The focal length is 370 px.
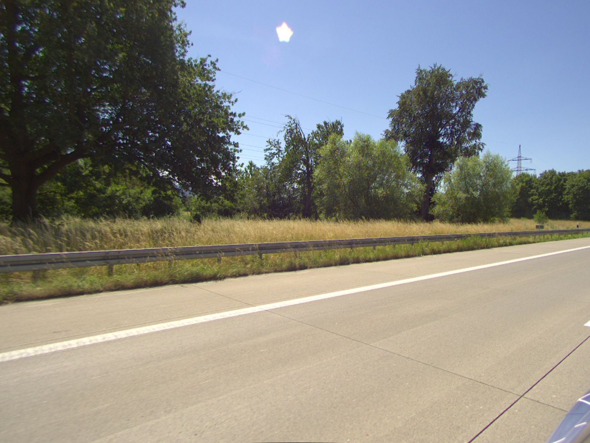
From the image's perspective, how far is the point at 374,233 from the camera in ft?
54.7

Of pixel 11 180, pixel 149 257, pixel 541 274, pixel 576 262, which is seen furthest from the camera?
pixel 11 180

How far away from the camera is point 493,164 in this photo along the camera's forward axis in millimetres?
37291

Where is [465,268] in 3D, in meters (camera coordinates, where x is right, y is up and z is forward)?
(5.01, -1.33, 10.74)

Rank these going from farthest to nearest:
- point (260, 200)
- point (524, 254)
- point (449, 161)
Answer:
1. point (449, 161)
2. point (260, 200)
3. point (524, 254)

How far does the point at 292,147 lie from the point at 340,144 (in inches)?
436

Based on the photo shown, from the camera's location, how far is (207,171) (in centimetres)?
1816

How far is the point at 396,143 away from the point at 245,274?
28.5m

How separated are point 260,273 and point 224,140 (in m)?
8.96

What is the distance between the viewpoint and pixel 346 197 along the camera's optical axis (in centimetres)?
3396

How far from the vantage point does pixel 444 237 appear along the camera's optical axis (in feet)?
56.4

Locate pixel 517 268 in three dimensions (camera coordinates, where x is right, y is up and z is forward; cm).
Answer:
(660, -133, 1082)

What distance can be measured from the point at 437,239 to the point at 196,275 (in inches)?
477

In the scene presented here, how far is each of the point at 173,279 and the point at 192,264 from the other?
691 mm

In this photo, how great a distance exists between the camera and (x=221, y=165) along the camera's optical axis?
18.2 m

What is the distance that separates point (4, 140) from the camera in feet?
55.7

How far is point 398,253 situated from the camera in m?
13.9

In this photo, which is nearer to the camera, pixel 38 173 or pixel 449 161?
pixel 38 173

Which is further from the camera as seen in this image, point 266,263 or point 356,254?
point 356,254

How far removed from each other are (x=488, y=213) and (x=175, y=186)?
110ft

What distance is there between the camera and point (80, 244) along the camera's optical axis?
835 cm

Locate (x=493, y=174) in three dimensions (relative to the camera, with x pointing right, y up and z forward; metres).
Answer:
(20.63, 4.69, 37.79)

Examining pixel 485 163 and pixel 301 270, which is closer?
pixel 301 270
